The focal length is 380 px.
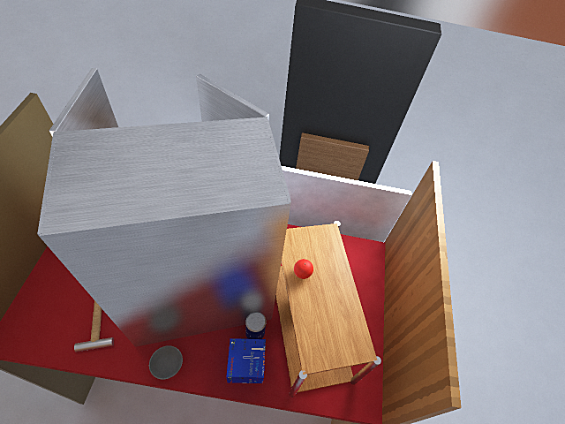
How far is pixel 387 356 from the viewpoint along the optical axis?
1.273 metres

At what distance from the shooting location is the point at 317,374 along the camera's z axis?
1.254m

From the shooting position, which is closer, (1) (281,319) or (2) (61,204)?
(2) (61,204)

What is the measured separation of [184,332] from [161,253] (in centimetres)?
54.5

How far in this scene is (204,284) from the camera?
1.007 metres

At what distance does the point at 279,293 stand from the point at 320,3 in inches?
53.17

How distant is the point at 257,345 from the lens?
1218 millimetres

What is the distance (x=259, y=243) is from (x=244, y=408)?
1.520 m

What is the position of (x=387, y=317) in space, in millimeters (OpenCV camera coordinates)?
(382, 383, 1346)

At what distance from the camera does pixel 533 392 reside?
2180 millimetres

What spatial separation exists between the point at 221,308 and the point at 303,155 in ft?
4.922

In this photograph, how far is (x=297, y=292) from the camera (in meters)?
1.123

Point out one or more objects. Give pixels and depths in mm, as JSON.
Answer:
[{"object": "can", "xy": [255, 326], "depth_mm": 1224}, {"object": "box", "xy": [245, 361], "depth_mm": 1188}, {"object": "bowl", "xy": [165, 362], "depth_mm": 1255}]

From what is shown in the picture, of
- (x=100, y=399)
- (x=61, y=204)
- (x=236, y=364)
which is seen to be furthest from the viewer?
(x=100, y=399)

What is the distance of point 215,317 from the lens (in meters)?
1.223

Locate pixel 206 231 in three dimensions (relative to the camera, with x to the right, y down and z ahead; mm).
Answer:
(-159, 42, 800)

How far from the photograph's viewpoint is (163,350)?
4.149 feet
